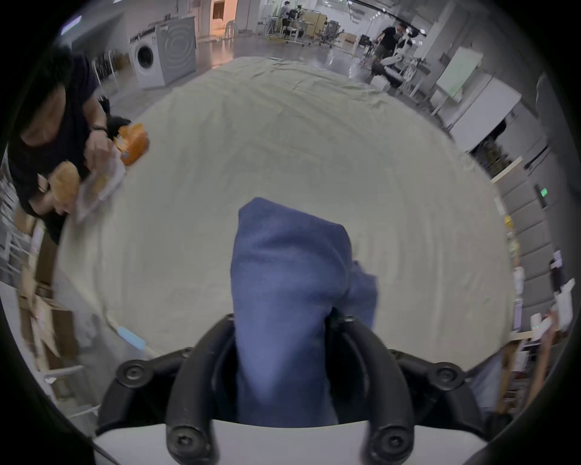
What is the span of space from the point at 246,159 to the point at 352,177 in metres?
0.222

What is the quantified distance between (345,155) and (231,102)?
363 millimetres

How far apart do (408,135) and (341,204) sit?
50.9 cm

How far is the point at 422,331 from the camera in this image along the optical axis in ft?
0.778

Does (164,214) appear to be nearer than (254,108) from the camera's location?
Yes

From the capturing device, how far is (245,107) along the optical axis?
0.384 meters

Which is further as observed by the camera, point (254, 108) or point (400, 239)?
point (254, 108)

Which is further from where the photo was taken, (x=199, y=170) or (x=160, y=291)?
(x=199, y=170)

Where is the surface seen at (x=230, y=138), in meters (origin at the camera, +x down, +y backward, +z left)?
(-0.210, -0.330, 0.132)

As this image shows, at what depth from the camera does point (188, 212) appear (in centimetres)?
25.4

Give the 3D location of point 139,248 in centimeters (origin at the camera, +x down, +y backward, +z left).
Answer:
(2.5, -21.6, 25.4)

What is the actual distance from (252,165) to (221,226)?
0.135 m

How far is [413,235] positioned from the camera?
1.017ft

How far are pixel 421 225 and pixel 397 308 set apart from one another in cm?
20.3

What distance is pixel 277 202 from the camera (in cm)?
28.7

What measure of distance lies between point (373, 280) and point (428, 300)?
15.7cm

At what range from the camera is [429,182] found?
0.397m

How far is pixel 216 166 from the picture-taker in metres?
0.295

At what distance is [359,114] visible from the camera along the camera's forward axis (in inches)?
18.14

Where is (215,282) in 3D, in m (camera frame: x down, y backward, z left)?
(0.069, -0.223, 0.106)

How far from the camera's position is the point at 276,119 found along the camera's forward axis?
0.376 meters

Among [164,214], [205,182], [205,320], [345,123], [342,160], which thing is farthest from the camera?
[345,123]

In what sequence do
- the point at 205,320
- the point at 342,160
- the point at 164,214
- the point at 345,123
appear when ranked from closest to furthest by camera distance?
the point at 205,320 < the point at 164,214 < the point at 342,160 < the point at 345,123
